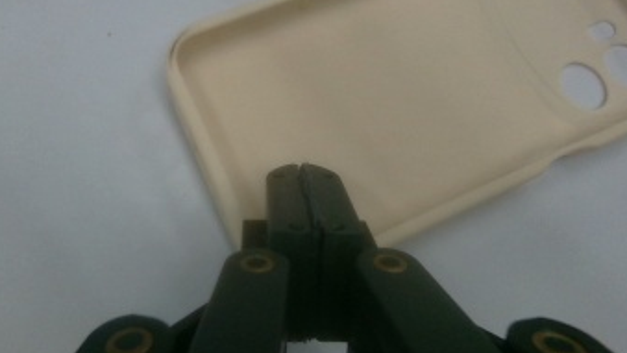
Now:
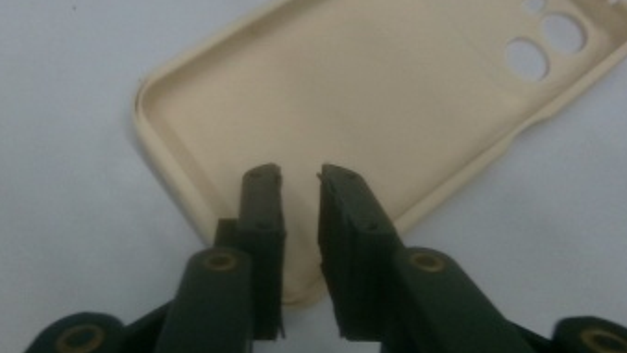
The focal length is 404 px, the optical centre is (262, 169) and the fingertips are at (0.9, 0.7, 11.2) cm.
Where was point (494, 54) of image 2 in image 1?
[548, 75]
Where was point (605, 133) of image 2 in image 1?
out of view
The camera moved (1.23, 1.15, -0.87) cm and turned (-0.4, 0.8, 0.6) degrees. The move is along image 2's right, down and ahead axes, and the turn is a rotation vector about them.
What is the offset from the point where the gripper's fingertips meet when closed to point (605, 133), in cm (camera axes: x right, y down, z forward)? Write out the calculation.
Match in image 1: out of view, so can't triangulate
Depth ~ 14.3 cm
Right of the camera ~ 12.3 cm
Down from the camera ~ -1.3 cm
Offset = (right, down, depth) - fingertips = (12.3, -1.3, 14.3) - (0.9, 0.7, 11.2) = (11.4, -2.0, 3.1) cm
If I closed now, would that point be between the fingertips? no
